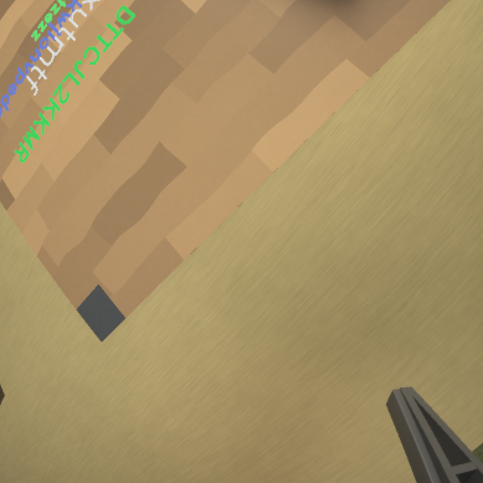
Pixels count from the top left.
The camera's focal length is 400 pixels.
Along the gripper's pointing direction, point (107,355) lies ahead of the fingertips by 7.9 centimetres.
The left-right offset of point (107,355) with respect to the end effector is 4.6 centimetres to the left.
